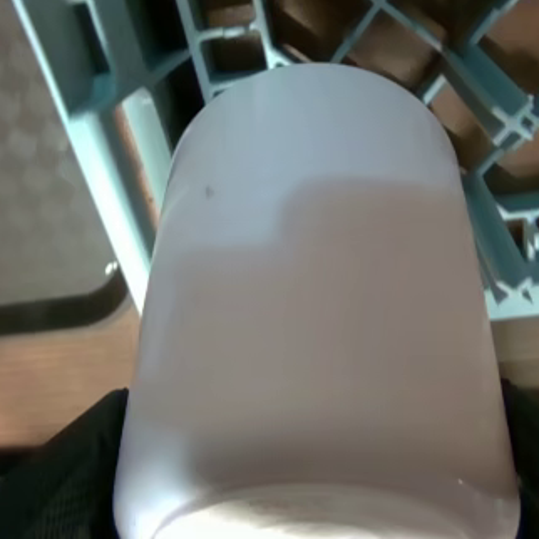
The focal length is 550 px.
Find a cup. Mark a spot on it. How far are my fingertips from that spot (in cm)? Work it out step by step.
Where the fingertips would meet: pixel (296, 434), depth ≈ 9.5 cm
Cup: pixel (312, 305), depth ≈ 7.5 cm
Ahead = object depth − fingertip depth = 7.5 − 9.5 = -2.0 cm
Right of the fingertips ≈ 0.2 cm
Down from the fingertips ≈ -2.5 cm
Total distance = √(ahead² + right² + down²) = √((-2.0)² + 0.2² + (-2.5)²) = 3.2 cm
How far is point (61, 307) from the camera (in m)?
0.289
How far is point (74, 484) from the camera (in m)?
0.073
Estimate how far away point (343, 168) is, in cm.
9.1
